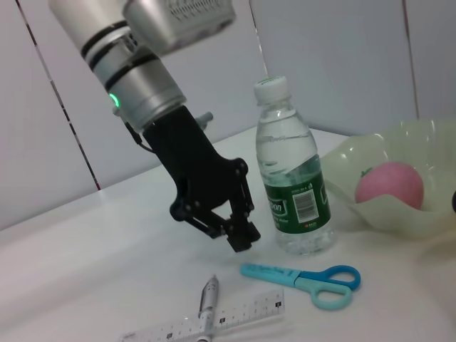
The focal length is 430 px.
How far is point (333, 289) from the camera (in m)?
0.379
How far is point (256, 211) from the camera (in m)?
0.568
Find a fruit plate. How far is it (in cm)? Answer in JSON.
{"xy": [423, 144], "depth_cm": 52.6}
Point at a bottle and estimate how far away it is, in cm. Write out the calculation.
Location: (288, 159)
Edge pixels: (269, 78), (310, 253)
Apparent size = √((310 - 269)² + (253 - 78)²) = 180 px
Real size ≈ 17.8 cm
Distance = focal length × real size / apparent size = 430 × 17.8 / 180 = 42.5 cm
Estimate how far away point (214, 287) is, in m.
0.425
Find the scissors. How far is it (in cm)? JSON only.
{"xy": [312, 283], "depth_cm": 39.4}
